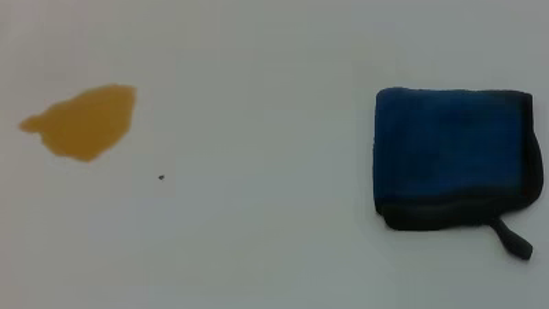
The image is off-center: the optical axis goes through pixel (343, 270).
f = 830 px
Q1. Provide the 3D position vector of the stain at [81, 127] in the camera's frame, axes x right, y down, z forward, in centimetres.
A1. -19.3, -10.6, 61.9

